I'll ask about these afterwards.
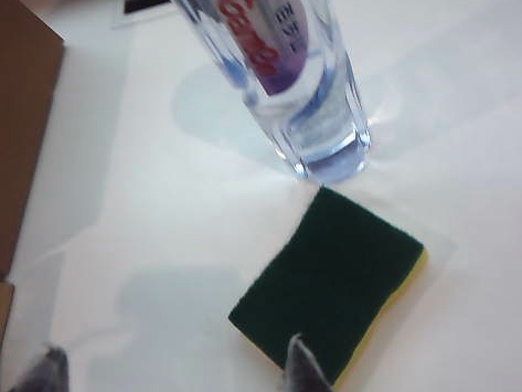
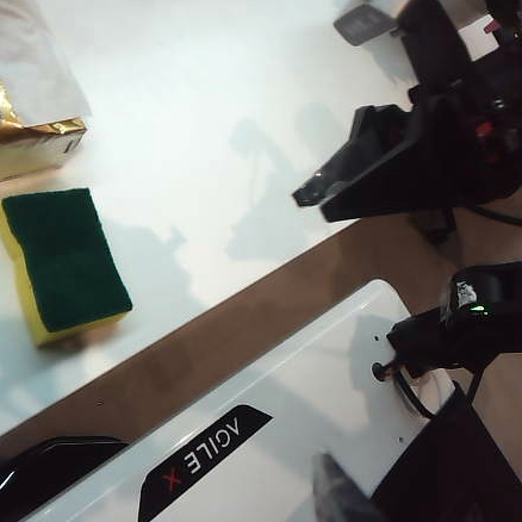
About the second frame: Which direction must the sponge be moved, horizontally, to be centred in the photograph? right
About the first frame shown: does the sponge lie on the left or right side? right
